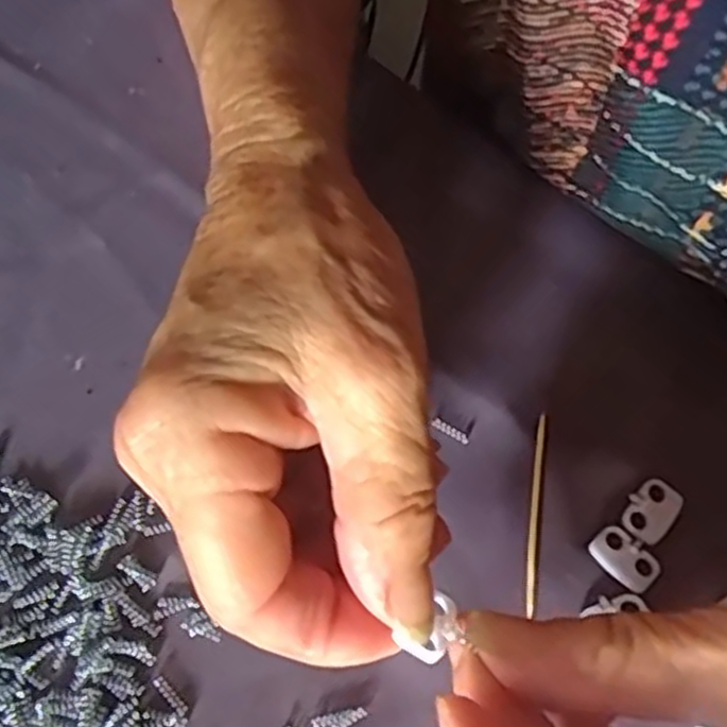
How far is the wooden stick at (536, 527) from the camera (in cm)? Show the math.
Opposite edges: (541, 413), (528, 619)
True size ≈ 6.0 cm
Apparent size = √((541 − 528)² + (619 − 413)²) = 206 px
Focal length ≈ 790 px
Distance from the camera = focal length × true size ÷ apparent size = 790 × 6.0 ÷ 206 = 23.0 cm
